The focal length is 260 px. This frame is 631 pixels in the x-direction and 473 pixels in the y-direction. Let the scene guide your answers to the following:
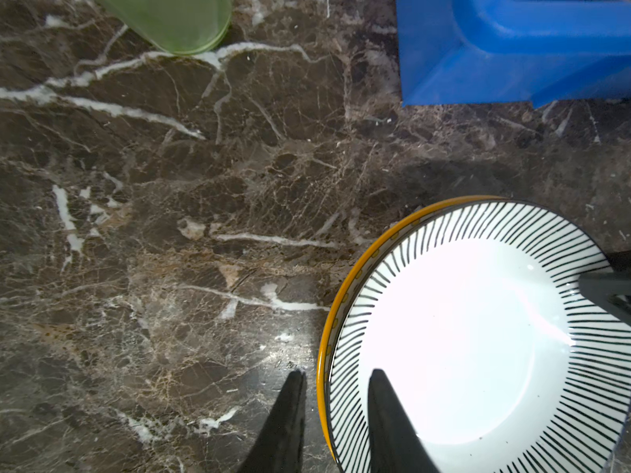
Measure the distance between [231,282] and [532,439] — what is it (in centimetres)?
23.8

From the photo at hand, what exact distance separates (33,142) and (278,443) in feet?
0.706

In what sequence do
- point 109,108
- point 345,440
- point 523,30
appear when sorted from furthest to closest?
point 109,108, point 345,440, point 523,30

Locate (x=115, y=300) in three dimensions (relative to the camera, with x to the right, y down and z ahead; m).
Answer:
(-0.127, 0.038, 0.180)

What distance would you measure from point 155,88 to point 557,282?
0.289 meters

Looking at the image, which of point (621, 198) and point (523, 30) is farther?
point (621, 198)

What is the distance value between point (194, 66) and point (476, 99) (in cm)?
19.0

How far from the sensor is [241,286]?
0.185 m

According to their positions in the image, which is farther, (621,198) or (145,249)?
(621,198)

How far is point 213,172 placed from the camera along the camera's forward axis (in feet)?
0.588

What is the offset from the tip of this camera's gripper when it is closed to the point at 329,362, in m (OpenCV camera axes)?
(0.002, 0.014, 0.051)

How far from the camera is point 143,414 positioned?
0.185 m

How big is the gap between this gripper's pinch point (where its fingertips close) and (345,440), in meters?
0.083

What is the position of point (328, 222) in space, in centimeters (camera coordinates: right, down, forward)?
(1.0, -0.9, 18.6)

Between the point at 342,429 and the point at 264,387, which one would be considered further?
the point at 264,387

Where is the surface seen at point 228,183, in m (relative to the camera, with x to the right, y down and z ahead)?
(-0.056, -0.033, 0.180)

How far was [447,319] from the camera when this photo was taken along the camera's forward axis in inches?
7.01

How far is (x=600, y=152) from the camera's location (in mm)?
198

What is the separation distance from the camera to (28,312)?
17.7 cm

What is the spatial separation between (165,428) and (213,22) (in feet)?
0.790

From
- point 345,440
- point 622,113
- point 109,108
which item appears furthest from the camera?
point 622,113

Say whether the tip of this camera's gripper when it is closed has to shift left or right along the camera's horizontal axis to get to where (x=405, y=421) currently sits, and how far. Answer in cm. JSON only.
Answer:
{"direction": "right", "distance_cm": 1.8}

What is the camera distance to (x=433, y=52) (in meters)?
0.130

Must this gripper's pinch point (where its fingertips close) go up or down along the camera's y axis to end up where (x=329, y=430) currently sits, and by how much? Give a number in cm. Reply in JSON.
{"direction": "down", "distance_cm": 4.8}

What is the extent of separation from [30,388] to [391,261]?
0.237 m

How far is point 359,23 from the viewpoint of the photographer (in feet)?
0.590

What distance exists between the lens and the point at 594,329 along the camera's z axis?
16.6 centimetres
